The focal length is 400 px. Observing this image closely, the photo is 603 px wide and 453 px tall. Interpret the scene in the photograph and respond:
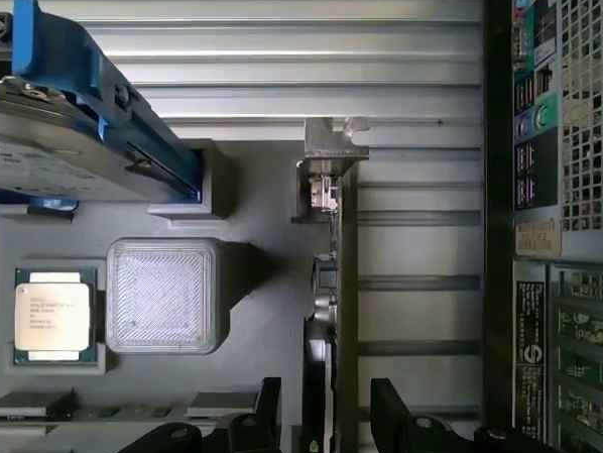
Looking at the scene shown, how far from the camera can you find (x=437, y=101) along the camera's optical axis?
0.798 feet

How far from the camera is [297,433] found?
225mm

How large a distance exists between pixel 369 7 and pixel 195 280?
221mm

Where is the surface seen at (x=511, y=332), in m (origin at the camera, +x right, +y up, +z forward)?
(0.118, -0.059, 0.220)

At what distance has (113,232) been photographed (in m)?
0.232

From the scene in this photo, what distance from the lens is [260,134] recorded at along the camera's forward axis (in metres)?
0.241

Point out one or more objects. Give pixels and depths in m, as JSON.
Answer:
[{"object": "gpu", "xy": [341, 293], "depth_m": 0.156}]

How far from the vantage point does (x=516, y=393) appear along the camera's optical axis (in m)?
0.218

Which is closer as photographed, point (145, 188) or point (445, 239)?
point (145, 188)

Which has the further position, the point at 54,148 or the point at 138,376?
the point at 138,376

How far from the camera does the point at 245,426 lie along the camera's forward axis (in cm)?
9.6

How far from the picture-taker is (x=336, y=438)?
6.16 inches

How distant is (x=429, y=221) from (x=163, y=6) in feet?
0.686

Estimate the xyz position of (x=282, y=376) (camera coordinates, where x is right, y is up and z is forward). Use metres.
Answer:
(-0.011, -0.088, 0.229)

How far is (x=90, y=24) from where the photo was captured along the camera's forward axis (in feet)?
0.803

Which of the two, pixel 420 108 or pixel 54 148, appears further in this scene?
pixel 420 108

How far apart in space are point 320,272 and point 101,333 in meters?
0.144

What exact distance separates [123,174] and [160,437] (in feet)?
0.342
